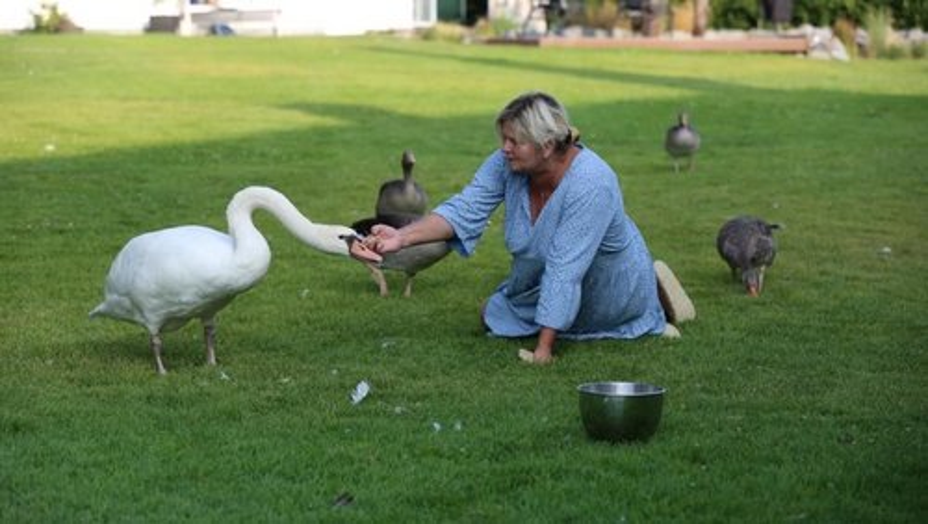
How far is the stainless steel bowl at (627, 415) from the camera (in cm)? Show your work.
Opposite edges: (579, 411), (662, 411)
Actual size ≈ 35.1 cm
Size in pixels = 662 - 579 = 83 px
Focal length ≈ 1670 px
Depth = focal length · actual size / size in pixels = 1670 · 35.1 / 83 = 706.2 cm
